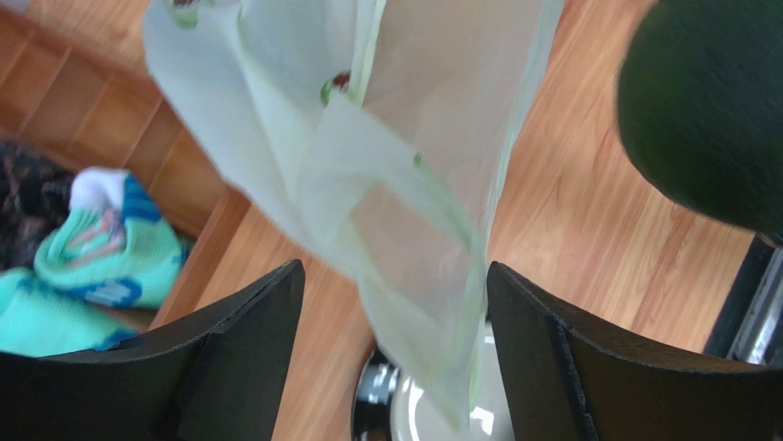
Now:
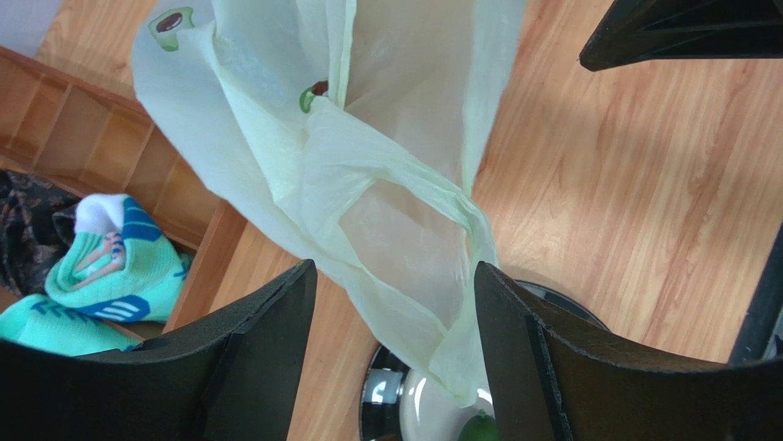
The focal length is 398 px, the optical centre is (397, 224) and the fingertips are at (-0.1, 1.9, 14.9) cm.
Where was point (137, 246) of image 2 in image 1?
[138, 227]
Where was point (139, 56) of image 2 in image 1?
[153, 28]
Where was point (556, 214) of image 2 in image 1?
[552, 229]
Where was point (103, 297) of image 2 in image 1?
[98, 278]
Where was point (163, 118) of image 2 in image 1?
[177, 97]
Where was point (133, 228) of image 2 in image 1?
[133, 208]
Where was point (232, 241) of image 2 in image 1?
[231, 230]
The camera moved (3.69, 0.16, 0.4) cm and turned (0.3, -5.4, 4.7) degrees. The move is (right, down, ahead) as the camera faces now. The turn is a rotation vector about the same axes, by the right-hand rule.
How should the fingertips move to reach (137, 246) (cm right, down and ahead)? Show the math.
Same point in image 1: (138, 227)
Lens distortion: small
Without the rotation = (138, 227) rotated by (-0.3, 5.4, -4.7) degrees = (189, 247)
Shift in x = 189 − 137 = 52 px
Pixels from centre = 189 − 397 = -208 px
Depth = (focal length × move right − pixels from centre × move ahead) ÷ shift = (398 × 3.69 − (-208) × 0.4) ÷ 52 = (1468.62 − (-83.2)) ÷ 52 = 1551.82 ÷ 52 = 29.8 cm
Right of the camera = (x − centre x) × depth ÷ focal length = (137 − 397) × 29.8 ÷ 398 = -19.5 cm
Down from the camera = (y − centre y) × depth ÷ focal length = (246 − 224) × 29.8 ÷ 398 = 1.6 cm
Offset = (right, down, depth) − fingertips = (-19.5, 1.6, 29.8) − (-0.1, 1.9, 14.9) = (-19.4, -0.3, 14.9) cm
Between the fingers? no
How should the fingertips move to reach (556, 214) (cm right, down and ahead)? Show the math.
Same point in image 1: (552, 229)
Lens distortion: small
Without the rotation = (552, 229) rotated by (-0.3, 5.4, -4.7) degrees = (597, 216)
Shift in x = 597 − 556 = 41 px
Pixels from centre = 597 − 397 = 200 px
Depth = (focal length × move right − pixels from centre × move ahead) ÷ shift = (398 × 3.69 − 200 × 0.4) ÷ 41 = (1468.62 − 80) ÷ 41 = 1388.62 ÷ 41 = 33.9 cm
Right of the camera ≈ 13.7 cm
Down from the camera ≈ -0.8 cm
Offset = (right, down, depth) − fingertips = (13.7, -0.8, 33.9) − (-0.1, 1.9, 14.9) = (13.8, -2.7, 19.0) cm
Between the fingers? no
